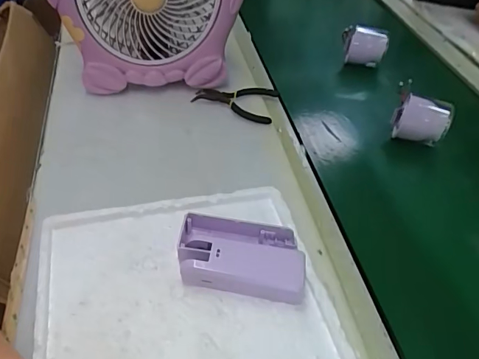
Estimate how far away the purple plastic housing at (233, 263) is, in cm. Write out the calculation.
Edge pixels: (177, 246), (305, 268)
Real size across the view ≈ 12.1 cm
Apparent size = √((305 − 177)² + (268 − 246)²) = 130 px
Focal length ≈ 410 px
Depth = focal length × real size / apparent size = 410 × 12.1 / 130 = 38.2 cm
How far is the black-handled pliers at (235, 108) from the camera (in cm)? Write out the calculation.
Edge pixels: (191, 101), (278, 92)
Real size across the view ≈ 12.4 cm
Apparent size = √((278 − 191)² + (101 − 92)²) = 87 px
Depth = focal length × real size / apparent size = 410 × 12.4 / 87 = 58.4 cm
